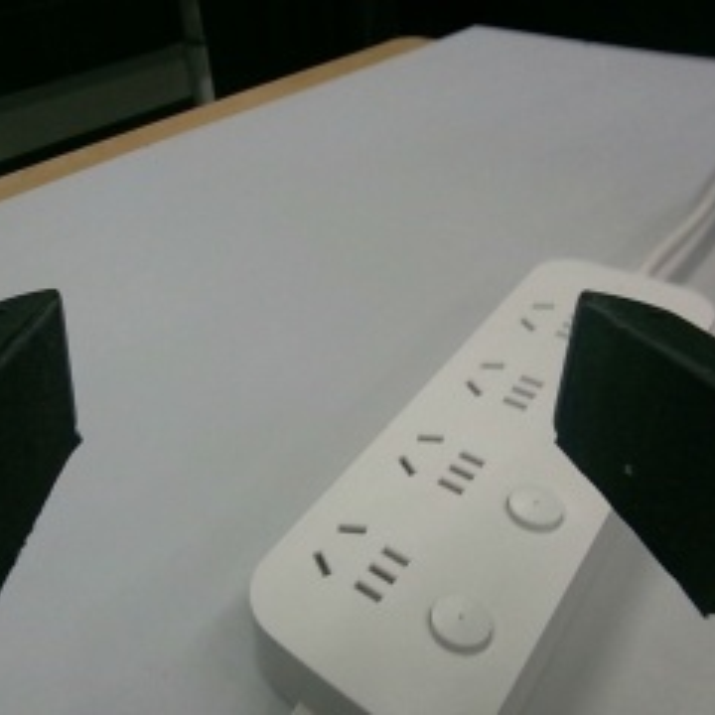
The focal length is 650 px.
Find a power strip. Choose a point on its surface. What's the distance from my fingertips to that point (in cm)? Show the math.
Where the fingertips would meet: at (299, 329), depth ≈ 10.8 cm
Power strip: at (418, 585), depth ≈ 16.6 cm
Forward = object depth - fingertip depth = 16.6 - 10.8 = 5.8 cm
Right of the fingertips ≈ 3.3 cm
Down from the fingertips ≈ 6.3 cm
Straight-line distance = √(forward² + right² + down²) = √(5.8² + 3.3² + 6.3²) = 9.2 cm
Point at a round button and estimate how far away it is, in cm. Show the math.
Position in the image: (463, 624)
Opposite edges: (430, 624), (493, 624)
Span in pixels = 493 - 430 = 63 px
Actual span ≈ 1.5 cm
Distance from the camera = focal length · actual span / span in pixels = 650 · 1.5 / 63 = 15.5 cm
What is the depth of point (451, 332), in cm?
28.8
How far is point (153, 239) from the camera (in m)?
0.398
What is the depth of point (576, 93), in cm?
48.3
